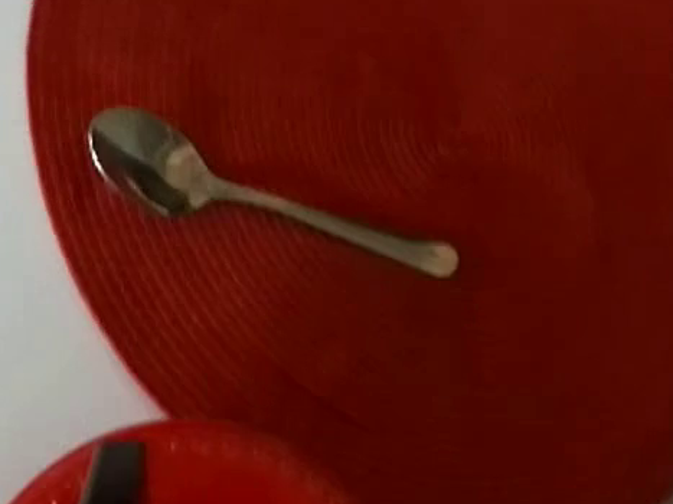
- the point at (x=598, y=84) range from camera: 52 cm
- the point at (x=669, y=452) z distance from camera: 48 cm
- the point at (x=598, y=84) ↔ the point at (x=143, y=208) distance: 24 cm
- distance from the point at (x=324, y=107) to the point at (x=257, y=290): 9 cm
